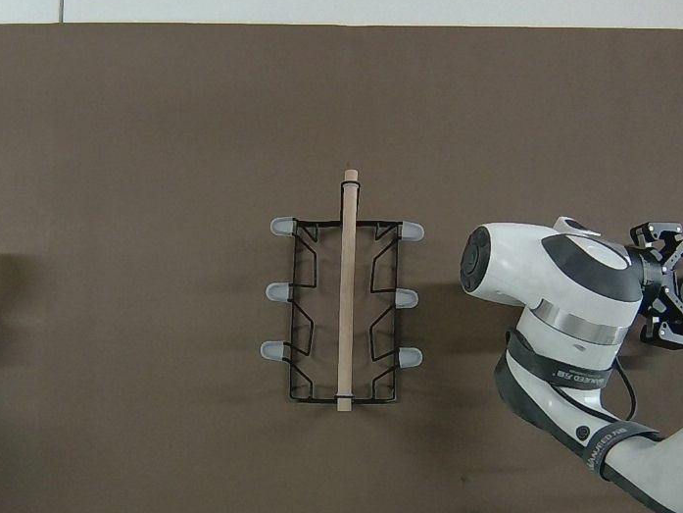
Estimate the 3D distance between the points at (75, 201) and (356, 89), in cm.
39.6
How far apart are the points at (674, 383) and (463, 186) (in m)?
0.36
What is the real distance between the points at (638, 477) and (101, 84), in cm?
78.7
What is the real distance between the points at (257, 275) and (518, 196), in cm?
35.6
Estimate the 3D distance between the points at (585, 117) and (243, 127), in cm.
45.1
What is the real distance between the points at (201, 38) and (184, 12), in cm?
4.9
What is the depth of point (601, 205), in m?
0.88
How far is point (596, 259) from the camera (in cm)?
60.7
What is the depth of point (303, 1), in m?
0.91
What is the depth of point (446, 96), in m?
0.89
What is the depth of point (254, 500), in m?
0.84
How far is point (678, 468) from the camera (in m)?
0.49
